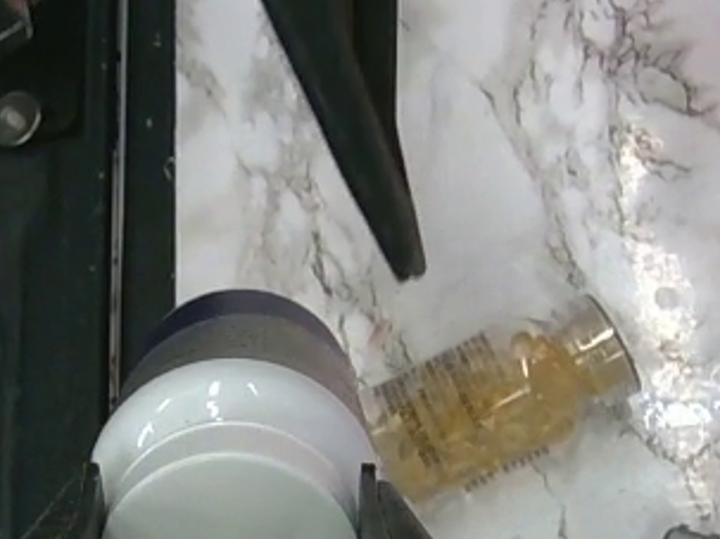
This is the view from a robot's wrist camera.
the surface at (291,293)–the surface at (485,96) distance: 11.8 centimetres.
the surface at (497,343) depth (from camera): 33.8 centimetres.
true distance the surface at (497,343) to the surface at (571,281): 5.6 centimetres.
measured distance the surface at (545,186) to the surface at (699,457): 12.3 centimetres.
